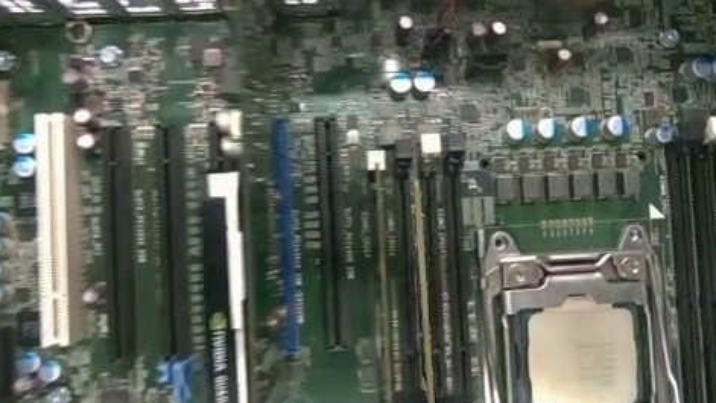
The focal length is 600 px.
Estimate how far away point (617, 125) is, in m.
0.241
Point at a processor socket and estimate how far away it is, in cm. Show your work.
Location: (578, 379)
Endpoints: (483, 355), (666, 347)
Size in the image = sqrt((666 - 483)**2 + (355 - 347)**2) = 183 px
Real size ~ 7.5 cm
Distance = focal length * real size / size in the image = 600 * 7.5 / 183 = 24.6 cm
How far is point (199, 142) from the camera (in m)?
0.238
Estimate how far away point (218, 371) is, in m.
0.166
